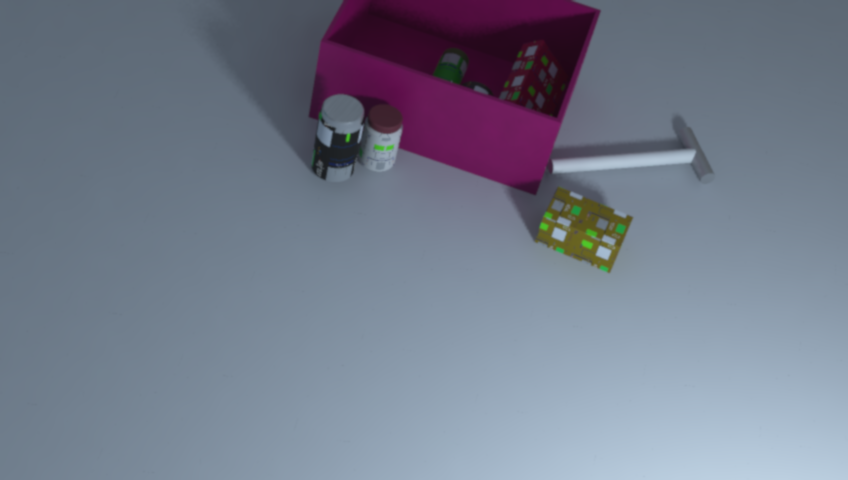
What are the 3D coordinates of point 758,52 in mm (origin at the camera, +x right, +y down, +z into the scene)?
(626, -351, 2847)

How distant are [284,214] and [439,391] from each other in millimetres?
394

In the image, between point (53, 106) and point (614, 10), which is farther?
point (614, 10)

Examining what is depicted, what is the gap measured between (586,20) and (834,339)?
674 millimetres

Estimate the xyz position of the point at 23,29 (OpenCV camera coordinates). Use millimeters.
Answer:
(-671, -353, 2550)

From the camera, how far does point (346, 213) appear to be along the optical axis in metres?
2.406

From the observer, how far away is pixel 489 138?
244.4 cm

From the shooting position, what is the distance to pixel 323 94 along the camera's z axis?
248.4 centimetres

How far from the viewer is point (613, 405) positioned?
2.249 meters

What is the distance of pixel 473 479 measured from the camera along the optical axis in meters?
2.122

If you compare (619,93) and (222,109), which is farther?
(619,93)

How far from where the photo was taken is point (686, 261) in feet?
8.087

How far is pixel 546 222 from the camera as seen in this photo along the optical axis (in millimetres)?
2394

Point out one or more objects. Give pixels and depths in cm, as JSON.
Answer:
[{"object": "hammer", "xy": [642, 159], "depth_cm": 257.1}, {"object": "box", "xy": [583, 229], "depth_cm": 238.2}]

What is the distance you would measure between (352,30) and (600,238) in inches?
23.21

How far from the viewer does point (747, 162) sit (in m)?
2.644

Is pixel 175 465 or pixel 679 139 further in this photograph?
pixel 679 139

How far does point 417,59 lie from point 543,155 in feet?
1.170
